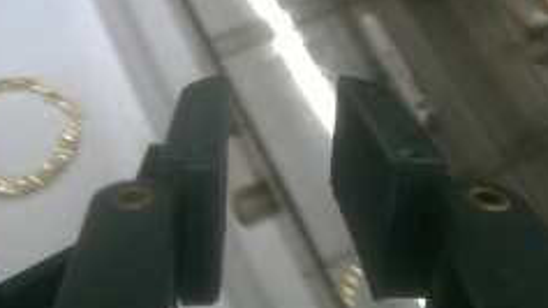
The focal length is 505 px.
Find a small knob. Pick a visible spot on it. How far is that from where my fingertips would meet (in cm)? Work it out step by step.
Where the fingertips would meet: at (277, 112), depth ≈ 11.2 cm
Small knob: at (253, 200), depth ≈ 13.7 cm
Ahead = object depth - fingertip depth = 13.7 - 11.2 = 2.5 cm
Right of the fingertips ≈ -0.4 cm
Down from the fingertips ≈ 2.5 cm
Total distance = √(ahead² + right² + down²) = √(2.5² + (-0.4)² + 2.5²) = 3.6 cm
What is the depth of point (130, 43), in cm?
20.0
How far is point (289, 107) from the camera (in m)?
0.200
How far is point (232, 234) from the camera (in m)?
0.178
